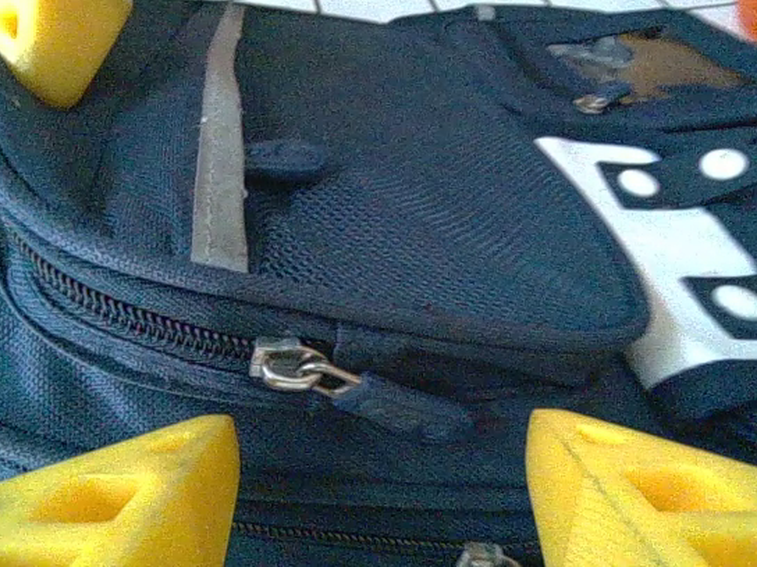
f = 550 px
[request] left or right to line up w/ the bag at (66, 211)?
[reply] Left.
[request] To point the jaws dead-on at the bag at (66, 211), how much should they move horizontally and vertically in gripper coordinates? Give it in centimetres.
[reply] Left 5.2 cm and up 3.6 cm.
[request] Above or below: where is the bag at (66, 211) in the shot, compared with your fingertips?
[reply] Above.
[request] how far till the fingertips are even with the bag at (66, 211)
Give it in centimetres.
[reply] 1.6 cm.
